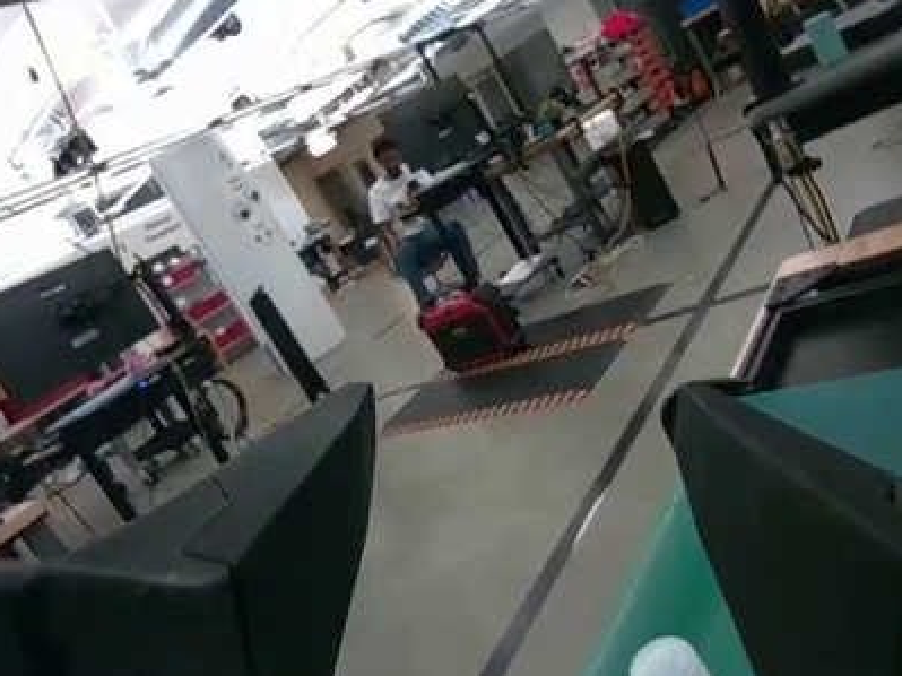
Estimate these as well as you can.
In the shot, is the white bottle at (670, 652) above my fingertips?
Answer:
No.
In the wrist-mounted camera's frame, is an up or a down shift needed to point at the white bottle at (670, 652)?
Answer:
Down.
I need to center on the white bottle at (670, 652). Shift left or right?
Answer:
Right.
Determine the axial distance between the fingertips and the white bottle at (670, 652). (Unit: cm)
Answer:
15.5 cm.
